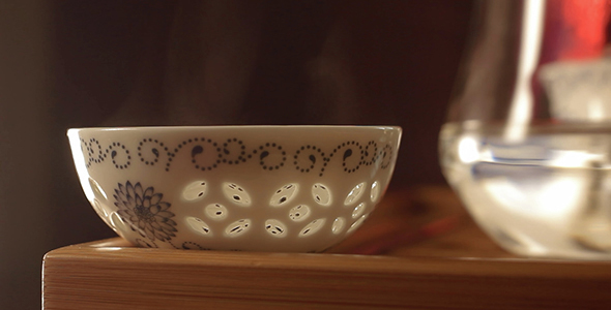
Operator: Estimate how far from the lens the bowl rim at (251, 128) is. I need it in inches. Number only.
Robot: 6.0
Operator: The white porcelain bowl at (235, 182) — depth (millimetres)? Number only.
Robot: 154
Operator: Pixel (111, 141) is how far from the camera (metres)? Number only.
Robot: 0.159
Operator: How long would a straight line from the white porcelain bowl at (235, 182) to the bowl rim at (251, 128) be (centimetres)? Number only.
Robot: 1.1
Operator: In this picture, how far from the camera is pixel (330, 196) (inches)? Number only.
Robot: 6.4
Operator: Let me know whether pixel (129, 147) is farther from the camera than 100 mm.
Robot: Yes
